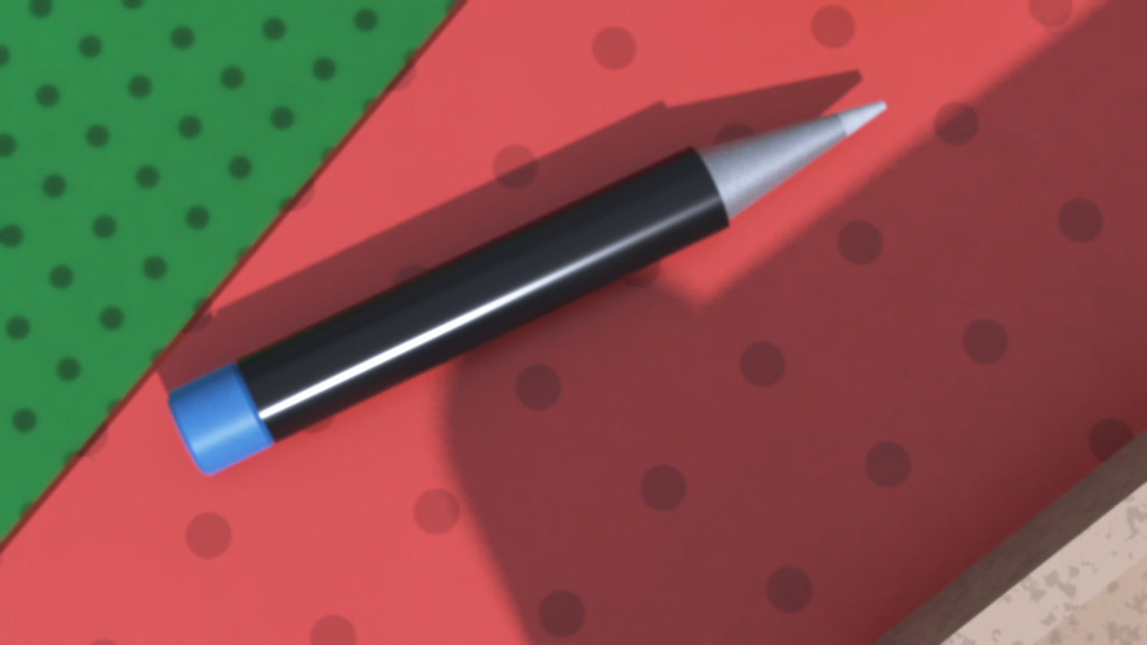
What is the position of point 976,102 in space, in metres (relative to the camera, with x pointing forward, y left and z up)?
(0.446, -0.077, 0.042)

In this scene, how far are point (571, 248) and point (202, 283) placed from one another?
29.04 inches

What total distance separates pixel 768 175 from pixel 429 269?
65mm

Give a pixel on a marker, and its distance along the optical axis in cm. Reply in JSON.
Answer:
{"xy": [490, 290], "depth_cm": 42.1}

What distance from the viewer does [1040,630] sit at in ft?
1.170

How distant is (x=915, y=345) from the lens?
439 mm

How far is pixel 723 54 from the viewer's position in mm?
446

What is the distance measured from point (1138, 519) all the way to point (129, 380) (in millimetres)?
828

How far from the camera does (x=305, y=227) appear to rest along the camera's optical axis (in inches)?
17.29

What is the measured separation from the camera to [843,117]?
433mm

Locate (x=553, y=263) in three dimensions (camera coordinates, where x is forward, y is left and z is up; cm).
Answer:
(42.2, 0.4, 1.1)

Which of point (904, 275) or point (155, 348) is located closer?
point (904, 275)

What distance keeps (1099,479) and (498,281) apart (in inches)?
4.44

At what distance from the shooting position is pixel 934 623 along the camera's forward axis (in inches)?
15.28

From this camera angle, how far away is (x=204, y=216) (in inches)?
44.98

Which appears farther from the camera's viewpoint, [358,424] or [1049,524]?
[358,424]

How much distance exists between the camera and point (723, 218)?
0.428m
